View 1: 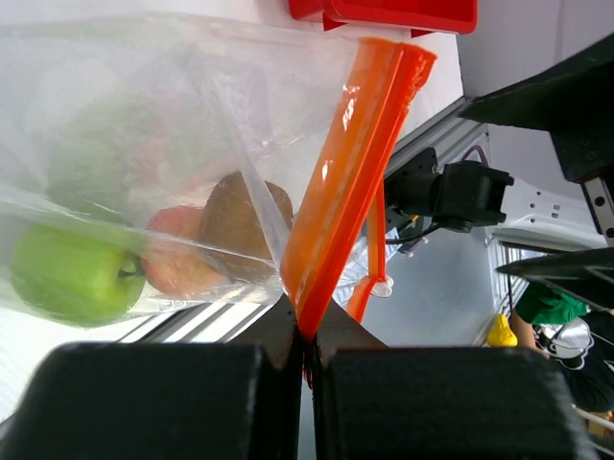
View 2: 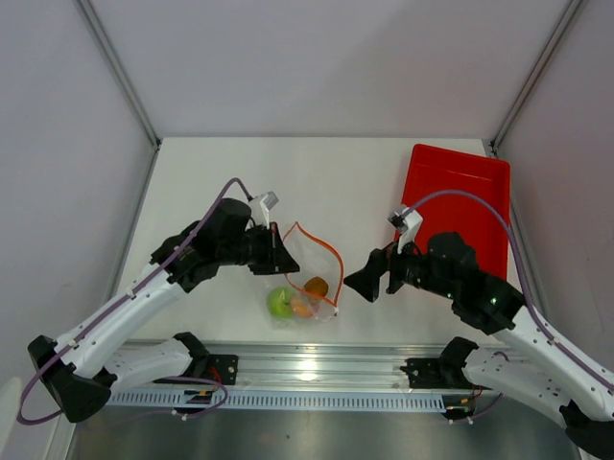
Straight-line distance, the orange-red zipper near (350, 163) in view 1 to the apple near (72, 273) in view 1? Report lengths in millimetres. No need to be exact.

roughly 256 mm

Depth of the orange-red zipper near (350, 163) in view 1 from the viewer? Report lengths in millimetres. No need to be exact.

Estimated at 86 mm.

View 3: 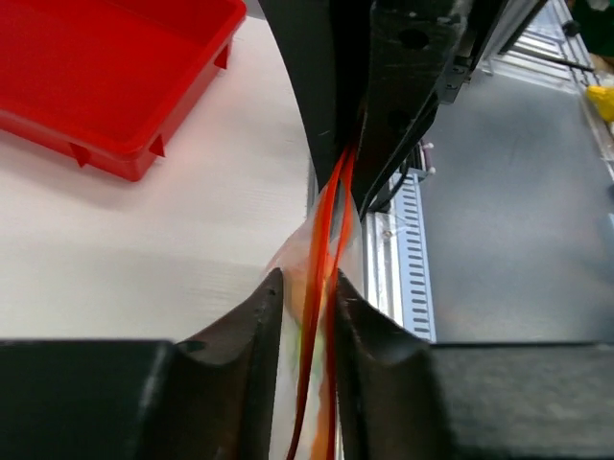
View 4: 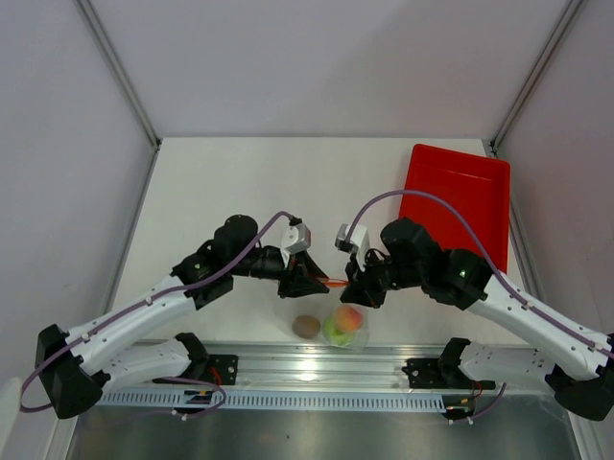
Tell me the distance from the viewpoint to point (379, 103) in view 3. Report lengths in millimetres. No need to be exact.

The camera is 120 mm from point (379, 103) in view 3.

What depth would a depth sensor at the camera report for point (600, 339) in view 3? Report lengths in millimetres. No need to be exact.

The camera is 478 mm from point (600, 339) in view 3.

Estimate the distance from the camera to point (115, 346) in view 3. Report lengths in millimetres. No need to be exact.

The depth is 34 mm.

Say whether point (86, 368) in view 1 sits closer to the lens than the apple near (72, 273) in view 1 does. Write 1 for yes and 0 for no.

1

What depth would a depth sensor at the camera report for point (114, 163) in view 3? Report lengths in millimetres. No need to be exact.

Its depth is about 390 mm.

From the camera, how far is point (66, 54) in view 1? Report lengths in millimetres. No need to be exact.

Point (66, 54) in view 1 sits about 280 mm away.

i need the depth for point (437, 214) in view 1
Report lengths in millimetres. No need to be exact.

504 mm or so.

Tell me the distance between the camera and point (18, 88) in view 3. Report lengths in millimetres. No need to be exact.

Roughly 435 mm from the viewpoint.

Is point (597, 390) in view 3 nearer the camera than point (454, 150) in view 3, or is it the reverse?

Point (597, 390) in view 3 is the nearer one.

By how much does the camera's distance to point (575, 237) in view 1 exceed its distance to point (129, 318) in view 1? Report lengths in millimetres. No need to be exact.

Estimated 114 mm.

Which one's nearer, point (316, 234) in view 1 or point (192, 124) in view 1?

That would be point (316, 234) in view 1.

